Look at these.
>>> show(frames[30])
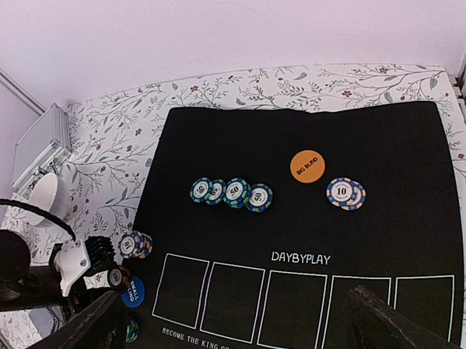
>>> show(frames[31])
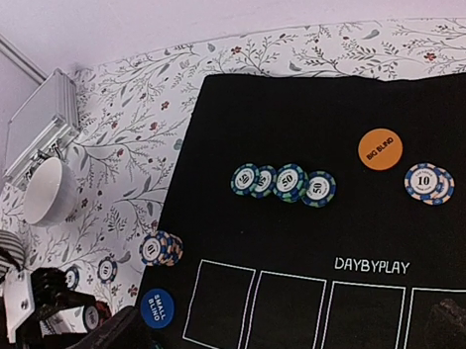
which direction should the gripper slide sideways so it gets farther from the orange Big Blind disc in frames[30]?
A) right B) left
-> B
